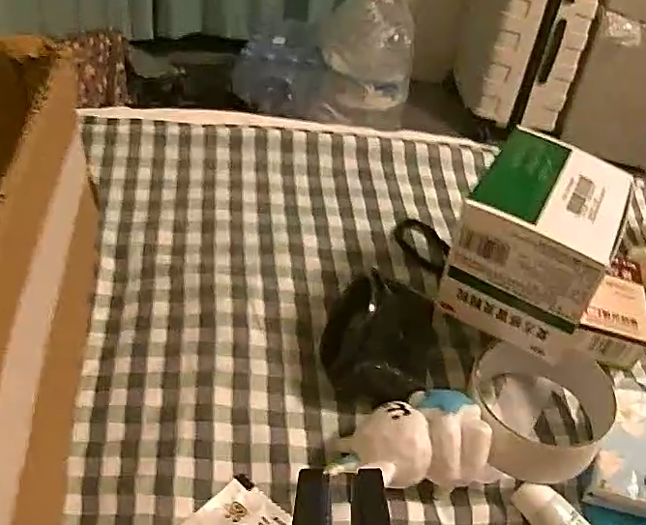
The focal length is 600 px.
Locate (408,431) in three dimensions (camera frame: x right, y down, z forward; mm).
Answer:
(38, 74, 251)

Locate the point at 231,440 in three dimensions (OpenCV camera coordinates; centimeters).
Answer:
(-4.4, 8.5, 27.5)

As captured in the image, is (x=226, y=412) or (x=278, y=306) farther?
(x=278, y=306)

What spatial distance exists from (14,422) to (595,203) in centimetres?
27.0

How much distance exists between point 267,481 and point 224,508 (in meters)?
0.03

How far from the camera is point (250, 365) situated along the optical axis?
1.005 ft

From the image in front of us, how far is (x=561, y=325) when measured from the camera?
275 millimetres

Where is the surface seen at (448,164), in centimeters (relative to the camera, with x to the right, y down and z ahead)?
(9.4, -7.5, 44.0)

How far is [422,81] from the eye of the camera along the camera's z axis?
196.5cm

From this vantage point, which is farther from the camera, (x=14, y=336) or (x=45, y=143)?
(x=45, y=143)

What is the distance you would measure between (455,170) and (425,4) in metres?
1.61

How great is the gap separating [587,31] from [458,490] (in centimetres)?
156.9

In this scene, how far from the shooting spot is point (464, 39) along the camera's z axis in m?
1.78

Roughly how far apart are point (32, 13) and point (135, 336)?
1.30 metres

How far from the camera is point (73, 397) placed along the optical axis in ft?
0.87

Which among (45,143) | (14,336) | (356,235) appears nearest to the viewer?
(14,336)

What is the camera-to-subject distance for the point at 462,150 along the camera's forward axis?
45.2 centimetres

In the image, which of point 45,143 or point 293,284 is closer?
point 45,143

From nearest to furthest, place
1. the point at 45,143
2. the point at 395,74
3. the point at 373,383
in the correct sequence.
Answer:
the point at 45,143 < the point at 373,383 < the point at 395,74

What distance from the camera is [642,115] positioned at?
5.346ft

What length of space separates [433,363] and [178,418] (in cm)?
14.3

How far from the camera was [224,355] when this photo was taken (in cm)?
30.8

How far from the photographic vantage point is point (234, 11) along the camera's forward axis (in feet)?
6.30
